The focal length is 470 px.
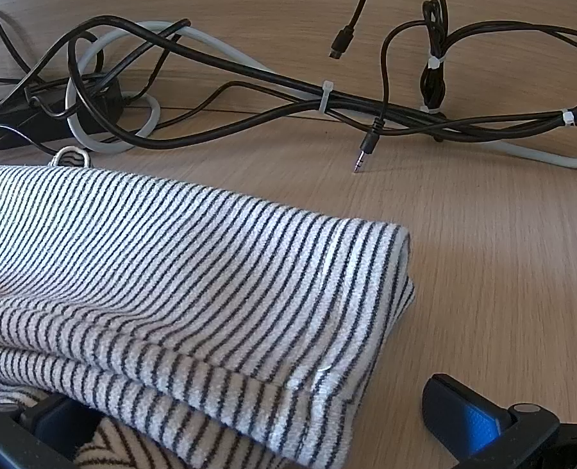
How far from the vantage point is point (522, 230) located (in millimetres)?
239

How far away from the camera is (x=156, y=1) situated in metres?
0.334

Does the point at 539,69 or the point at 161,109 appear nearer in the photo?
the point at 539,69

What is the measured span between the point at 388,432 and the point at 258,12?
28.5 centimetres

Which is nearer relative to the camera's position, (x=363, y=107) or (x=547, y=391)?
(x=547, y=391)

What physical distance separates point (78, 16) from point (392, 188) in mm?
302

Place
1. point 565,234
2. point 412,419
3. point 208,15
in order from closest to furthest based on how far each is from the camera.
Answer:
point 412,419 → point 565,234 → point 208,15

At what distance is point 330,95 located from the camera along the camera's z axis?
309mm

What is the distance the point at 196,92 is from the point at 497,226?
0.234m

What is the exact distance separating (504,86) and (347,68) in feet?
0.357

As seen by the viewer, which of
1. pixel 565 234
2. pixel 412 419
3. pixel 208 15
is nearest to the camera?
pixel 412 419

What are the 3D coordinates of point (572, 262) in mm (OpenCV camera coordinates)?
(149, 12, 217)

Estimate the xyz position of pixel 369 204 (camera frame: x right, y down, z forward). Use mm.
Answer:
(44, -16, 257)

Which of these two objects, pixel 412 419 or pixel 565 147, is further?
pixel 565 147

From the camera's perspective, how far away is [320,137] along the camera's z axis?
1.022ft

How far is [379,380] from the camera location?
167 mm

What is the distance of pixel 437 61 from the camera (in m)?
0.282

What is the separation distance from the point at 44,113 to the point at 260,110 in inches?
6.82

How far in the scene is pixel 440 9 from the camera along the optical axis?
10.70 inches

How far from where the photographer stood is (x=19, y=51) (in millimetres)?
378

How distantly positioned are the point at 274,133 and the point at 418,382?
0.202 m

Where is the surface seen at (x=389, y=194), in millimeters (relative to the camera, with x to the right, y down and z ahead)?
(57, -23, 265)

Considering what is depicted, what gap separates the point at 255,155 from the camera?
29.8 cm
